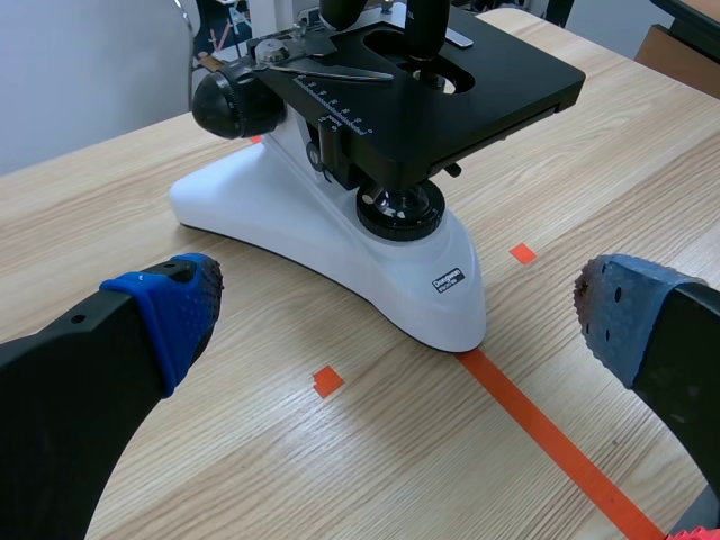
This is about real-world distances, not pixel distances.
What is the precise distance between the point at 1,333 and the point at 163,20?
1269 mm

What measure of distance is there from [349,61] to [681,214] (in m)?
0.389

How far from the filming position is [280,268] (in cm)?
39.0

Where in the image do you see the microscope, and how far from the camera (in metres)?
(339, 231), 0.334 metres

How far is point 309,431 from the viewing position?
11.93 inches

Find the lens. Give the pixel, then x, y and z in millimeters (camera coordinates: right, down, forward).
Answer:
(426, 27), at (32, -125, 220)

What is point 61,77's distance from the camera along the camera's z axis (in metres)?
1.158

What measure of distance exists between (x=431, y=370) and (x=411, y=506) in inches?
3.76

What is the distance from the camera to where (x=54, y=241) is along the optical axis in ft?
1.328

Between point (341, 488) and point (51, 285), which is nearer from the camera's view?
point (341, 488)

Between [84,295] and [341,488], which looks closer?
[341,488]

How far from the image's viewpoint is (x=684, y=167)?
48.9 centimetres

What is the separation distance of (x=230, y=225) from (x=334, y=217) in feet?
0.333

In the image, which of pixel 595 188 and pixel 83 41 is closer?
pixel 595 188

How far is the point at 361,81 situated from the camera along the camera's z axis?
22.9 cm

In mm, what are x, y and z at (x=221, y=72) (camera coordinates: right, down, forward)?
(-100, -145, 309)

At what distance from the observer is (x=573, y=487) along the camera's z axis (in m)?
0.284

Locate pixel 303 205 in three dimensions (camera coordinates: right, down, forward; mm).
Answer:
(-48, -58, 351)

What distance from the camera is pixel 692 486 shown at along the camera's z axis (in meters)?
0.286
